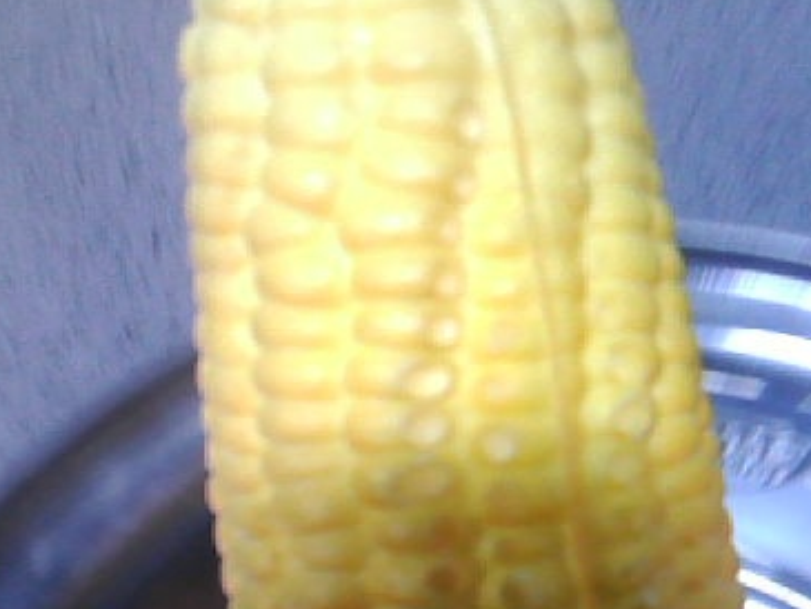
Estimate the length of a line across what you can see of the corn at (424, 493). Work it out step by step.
Actual size ~ 4.5 cm
Opposite edges: (216, 516), (717, 462)
Size in the image = sqrt((717 - 216)**2 + (516 - 462)**2) = 504 px
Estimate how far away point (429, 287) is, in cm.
8.7
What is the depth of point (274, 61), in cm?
8.8
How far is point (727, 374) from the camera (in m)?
0.182
